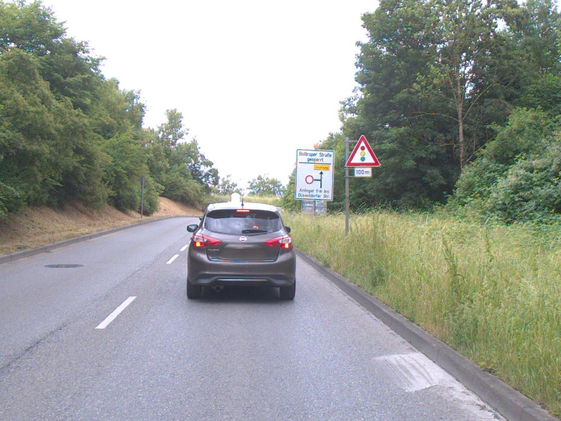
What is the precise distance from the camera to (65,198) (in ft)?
110

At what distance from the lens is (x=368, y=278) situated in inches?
452

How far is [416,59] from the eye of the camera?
35.7 meters

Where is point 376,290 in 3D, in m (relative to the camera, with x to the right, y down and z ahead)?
(1.51, 1.19, 10.82)

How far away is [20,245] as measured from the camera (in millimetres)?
19463

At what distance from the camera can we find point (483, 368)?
239 inches

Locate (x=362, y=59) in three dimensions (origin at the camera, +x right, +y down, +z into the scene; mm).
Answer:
(4513, -7948, 37874)

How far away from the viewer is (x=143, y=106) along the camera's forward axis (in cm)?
4473

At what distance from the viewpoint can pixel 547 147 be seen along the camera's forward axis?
74.7 feet

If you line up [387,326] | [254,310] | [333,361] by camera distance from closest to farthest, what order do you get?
[333,361] < [387,326] < [254,310]

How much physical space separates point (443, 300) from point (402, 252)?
372 centimetres

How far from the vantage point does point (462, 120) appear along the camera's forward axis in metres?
33.5

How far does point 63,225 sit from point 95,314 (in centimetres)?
2097

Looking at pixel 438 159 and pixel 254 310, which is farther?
pixel 438 159

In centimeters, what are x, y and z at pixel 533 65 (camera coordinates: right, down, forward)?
(1553, -847, 4214)

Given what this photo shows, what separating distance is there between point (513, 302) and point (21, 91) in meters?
19.3

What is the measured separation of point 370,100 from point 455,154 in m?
5.70

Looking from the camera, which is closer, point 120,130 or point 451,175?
point 451,175

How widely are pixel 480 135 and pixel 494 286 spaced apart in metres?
29.9

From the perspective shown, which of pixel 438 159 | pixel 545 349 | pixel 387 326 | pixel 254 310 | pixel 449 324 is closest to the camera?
pixel 545 349

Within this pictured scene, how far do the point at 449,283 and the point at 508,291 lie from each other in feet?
4.00

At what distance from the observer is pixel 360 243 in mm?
14089

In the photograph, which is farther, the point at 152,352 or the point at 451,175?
the point at 451,175
